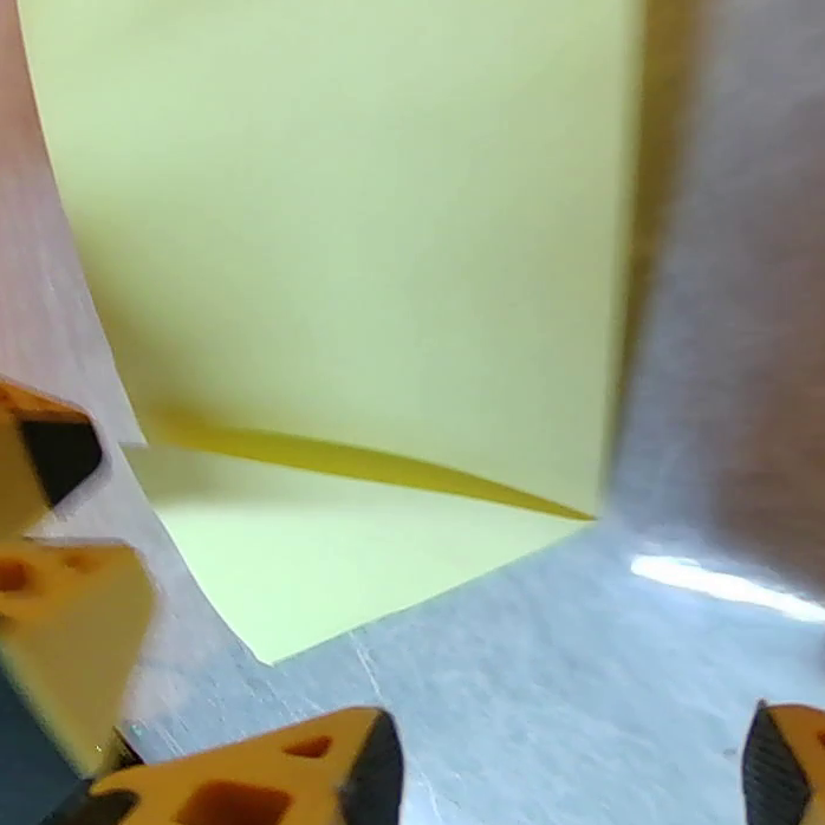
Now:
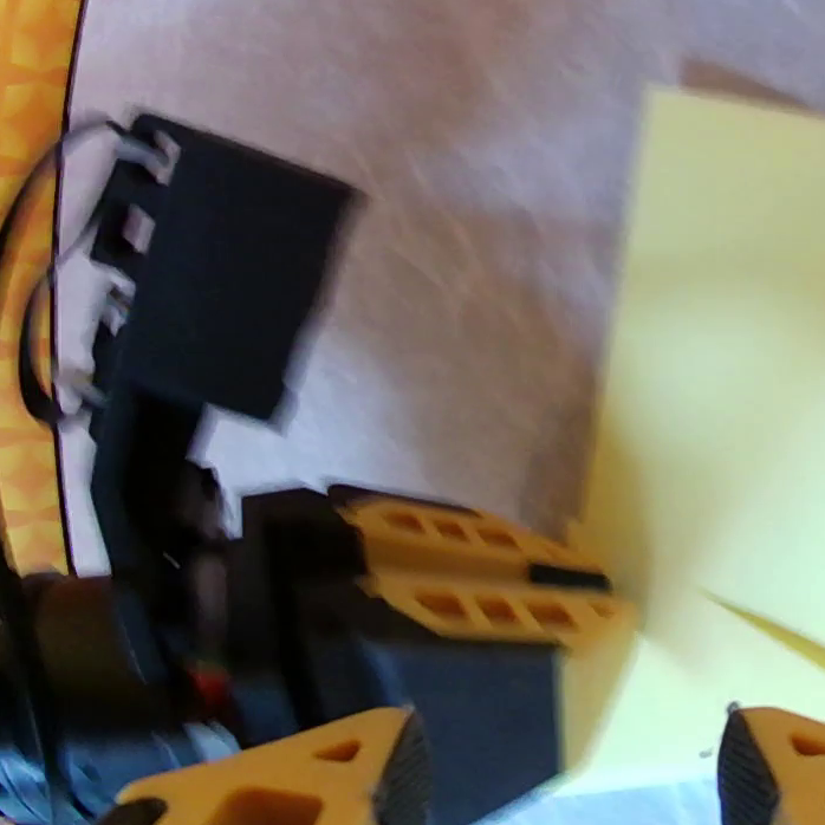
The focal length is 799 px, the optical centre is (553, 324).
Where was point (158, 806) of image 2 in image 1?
on the gripper
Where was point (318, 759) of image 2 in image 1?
on the gripper
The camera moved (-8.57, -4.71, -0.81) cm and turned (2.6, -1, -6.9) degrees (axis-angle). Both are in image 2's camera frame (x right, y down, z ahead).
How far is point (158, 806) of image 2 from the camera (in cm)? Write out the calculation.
Match in image 1: it moves with the camera, so can't triangulate
Depth by eye ≈ 5.7 cm
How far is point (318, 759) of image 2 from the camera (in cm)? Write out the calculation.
Match in image 1: it moves with the camera, so can't triangulate
Depth by eye ≈ 7.1 cm
